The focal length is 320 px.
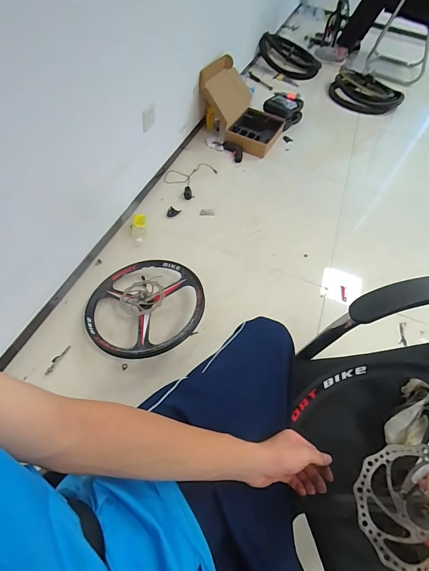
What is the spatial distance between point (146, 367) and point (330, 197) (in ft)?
4.064

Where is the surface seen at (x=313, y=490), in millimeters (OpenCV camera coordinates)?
(142, 294, 450)

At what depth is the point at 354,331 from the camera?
1.384 metres

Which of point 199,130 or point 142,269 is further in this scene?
point 199,130

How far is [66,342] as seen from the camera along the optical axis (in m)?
1.044

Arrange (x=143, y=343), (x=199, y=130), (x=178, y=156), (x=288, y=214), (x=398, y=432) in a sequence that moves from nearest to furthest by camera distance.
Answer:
(x=398, y=432), (x=143, y=343), (x=288, y=214), (x=178, y=156), (x=199, y=130)

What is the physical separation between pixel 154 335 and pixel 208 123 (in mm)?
1473

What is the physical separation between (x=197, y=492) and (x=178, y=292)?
87.7 centimetres

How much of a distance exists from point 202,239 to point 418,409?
41.56 inches

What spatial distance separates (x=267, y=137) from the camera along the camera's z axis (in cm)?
198.6

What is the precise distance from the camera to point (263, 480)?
1.400 ft

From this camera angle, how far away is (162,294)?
109.0 centimetres

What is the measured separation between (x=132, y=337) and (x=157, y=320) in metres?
0.117

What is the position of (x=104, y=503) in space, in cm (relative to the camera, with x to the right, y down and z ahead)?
(-12.3, 24.3, 34.5)

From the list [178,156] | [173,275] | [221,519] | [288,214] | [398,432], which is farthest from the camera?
[178,156]

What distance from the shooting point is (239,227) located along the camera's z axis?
1.509 m

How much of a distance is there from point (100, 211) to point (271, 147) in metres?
1.179

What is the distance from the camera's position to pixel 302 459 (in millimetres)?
422

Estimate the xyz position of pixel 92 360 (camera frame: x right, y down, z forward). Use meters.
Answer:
(-0.407, 0.248, 1.038)

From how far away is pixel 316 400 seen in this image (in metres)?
0.543

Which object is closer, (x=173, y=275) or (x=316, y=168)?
(x=173, y=275)

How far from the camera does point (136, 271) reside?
1235 mm

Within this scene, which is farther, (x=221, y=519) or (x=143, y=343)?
(x=143, y=343)
